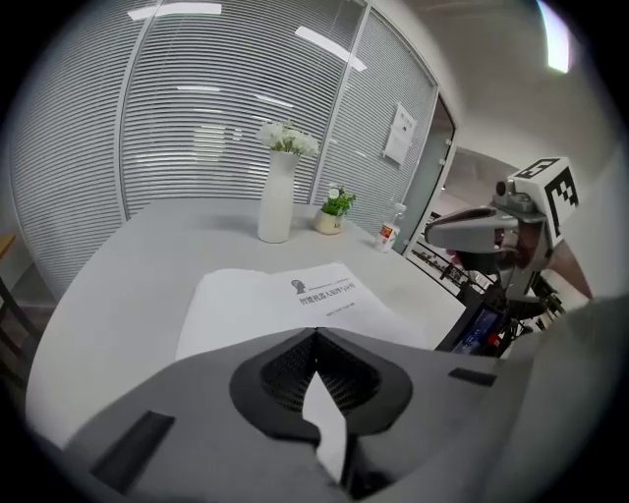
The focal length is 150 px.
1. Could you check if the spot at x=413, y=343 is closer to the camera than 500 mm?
Yes
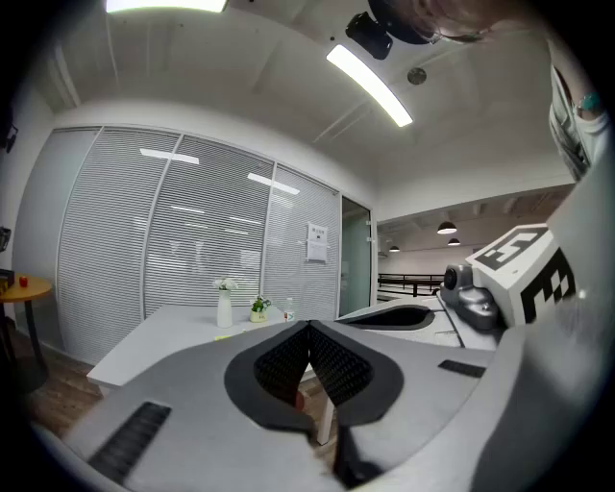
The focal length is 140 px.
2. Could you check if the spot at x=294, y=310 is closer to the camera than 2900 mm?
Yes
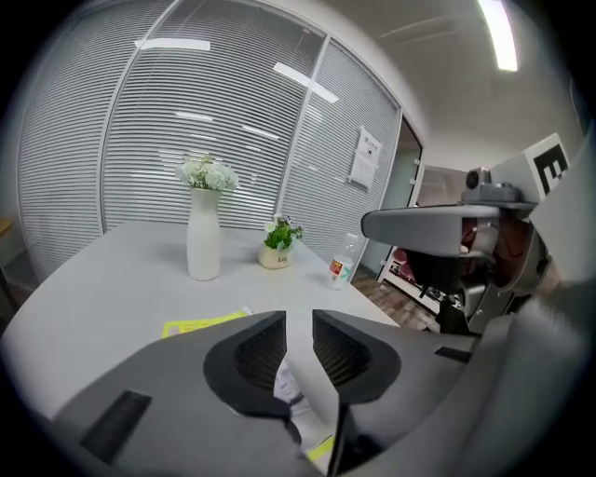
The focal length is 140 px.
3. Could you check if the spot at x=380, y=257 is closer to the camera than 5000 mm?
Yes
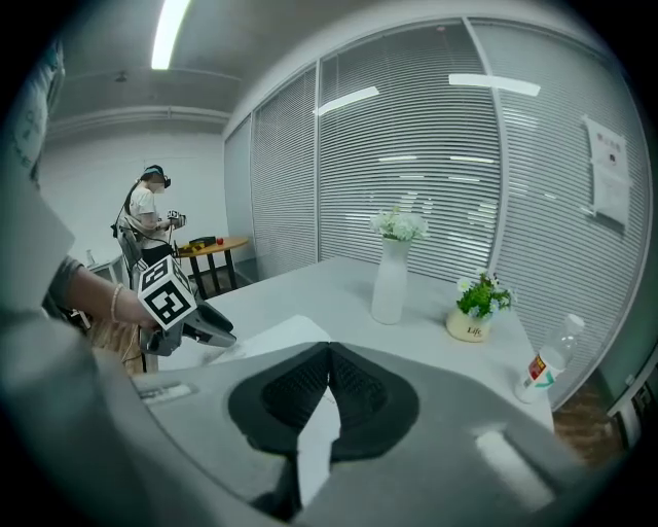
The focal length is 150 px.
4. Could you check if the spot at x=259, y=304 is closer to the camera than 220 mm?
No
